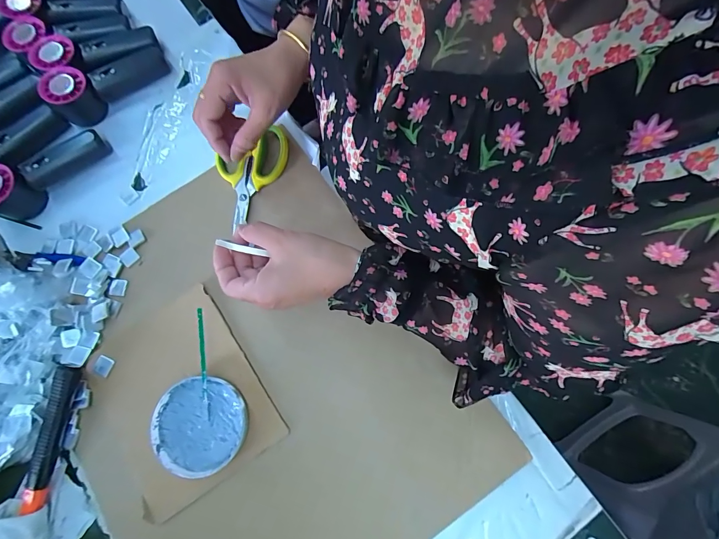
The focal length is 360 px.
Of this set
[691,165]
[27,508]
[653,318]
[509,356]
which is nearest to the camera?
[691,165]

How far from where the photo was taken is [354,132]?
0.831 ft

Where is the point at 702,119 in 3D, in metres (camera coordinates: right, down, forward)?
(0.097, -0.043, 0.103)

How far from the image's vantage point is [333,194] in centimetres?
48.6

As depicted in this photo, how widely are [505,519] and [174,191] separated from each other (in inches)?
21.87

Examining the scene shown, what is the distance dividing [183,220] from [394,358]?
330 millimetres

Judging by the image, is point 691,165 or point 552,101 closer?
point 691,165

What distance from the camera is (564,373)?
0.880 ft

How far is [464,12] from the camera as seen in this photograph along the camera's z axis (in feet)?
0.463

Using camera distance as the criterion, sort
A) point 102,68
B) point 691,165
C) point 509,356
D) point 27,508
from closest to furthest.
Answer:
point 691,165 → point 509,356 → point 27,508 → point 102,68

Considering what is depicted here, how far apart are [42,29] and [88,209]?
258 millimetres

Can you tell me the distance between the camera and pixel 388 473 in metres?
0.404

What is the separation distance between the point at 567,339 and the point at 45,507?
1.787 feet

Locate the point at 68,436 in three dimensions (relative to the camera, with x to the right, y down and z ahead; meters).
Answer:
(-0.330, 0.189, 0.412)

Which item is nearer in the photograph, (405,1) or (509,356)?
(405,1)

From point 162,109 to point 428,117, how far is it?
0.485 metres

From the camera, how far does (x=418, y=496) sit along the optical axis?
15.43 inches

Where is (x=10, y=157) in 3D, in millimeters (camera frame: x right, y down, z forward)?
(-443, -143, 460)

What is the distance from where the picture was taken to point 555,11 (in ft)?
0.411

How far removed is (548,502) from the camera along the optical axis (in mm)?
378

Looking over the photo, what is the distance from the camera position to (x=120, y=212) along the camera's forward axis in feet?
1.568

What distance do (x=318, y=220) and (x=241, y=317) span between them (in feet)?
0.516

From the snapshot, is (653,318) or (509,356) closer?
(653,318)
